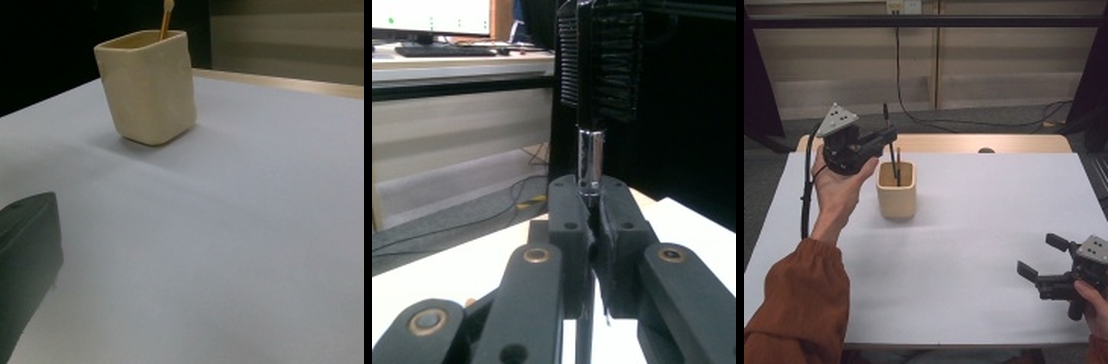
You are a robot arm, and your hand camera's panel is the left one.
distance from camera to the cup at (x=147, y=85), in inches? 13.1 inches
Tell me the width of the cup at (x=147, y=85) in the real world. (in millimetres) 99 millimetres
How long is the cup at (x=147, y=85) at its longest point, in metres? 0.139 metres
